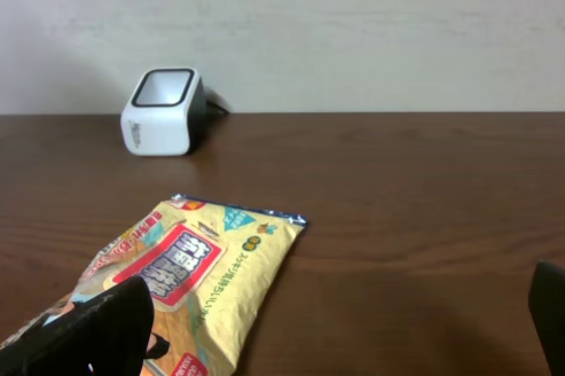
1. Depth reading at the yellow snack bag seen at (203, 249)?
Estimated at 29.1cm.
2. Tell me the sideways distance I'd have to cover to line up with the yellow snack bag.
10.1cm to the left to line up with the yellow snack bag.
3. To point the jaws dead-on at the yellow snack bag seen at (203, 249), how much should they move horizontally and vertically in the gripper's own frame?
The in-plane displacement from the gripper axis to the yellow snack bag seen at (203, 249) amounts to 10.1cm to the left and 10.8cm down.
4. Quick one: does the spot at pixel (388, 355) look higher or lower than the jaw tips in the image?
The spot at pixel (388, 355) is lower in the image.
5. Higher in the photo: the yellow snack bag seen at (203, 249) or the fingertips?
The yellow snack bag seen at (203, 249) is higher in the photo.
